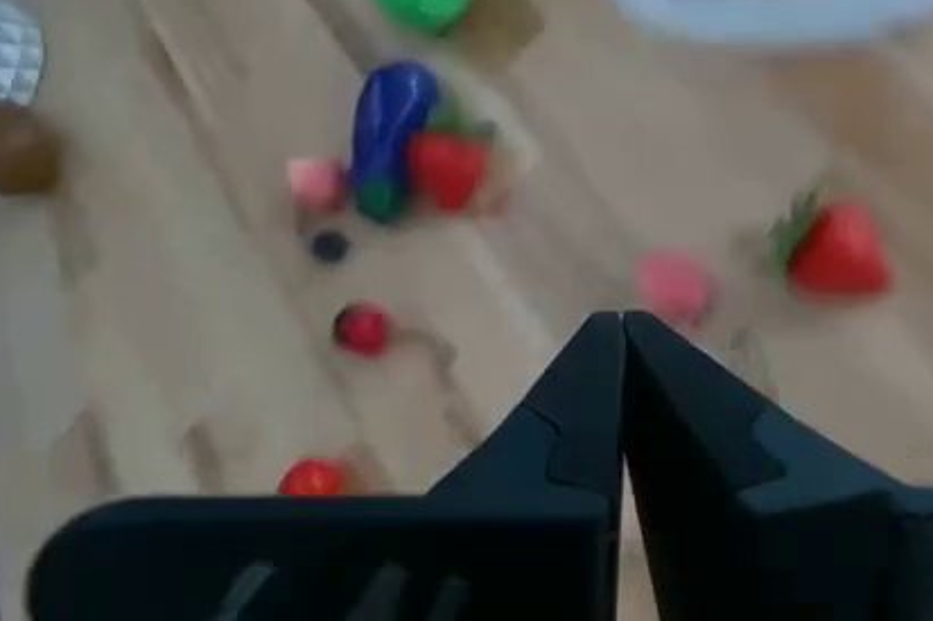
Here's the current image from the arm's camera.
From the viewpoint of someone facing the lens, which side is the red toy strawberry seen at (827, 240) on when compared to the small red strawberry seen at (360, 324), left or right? left
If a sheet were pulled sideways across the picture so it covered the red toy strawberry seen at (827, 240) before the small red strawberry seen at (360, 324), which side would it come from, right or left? right
